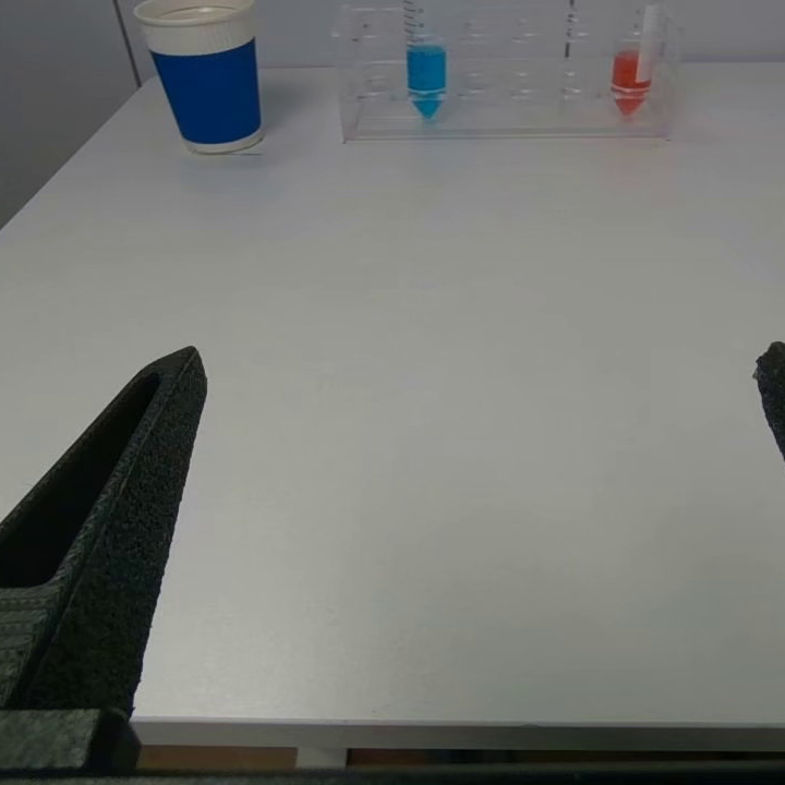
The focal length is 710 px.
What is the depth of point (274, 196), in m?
0.453
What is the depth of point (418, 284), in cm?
37.2
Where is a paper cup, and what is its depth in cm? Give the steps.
Pixel: (202, 39)
Opposite edges: (160, 78), (256, 72)
Span in the image = √((256 − 160)² + (78 − 72)²) = 96 px
Real span ≈ 6.3 cm
Distance = focal length × real span ÷ span in the image = 710 × 6.3 ÷ 96 = 46.6 cm
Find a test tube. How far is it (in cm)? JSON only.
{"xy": [424, 45], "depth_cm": 49.0}
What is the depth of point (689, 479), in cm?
26.8
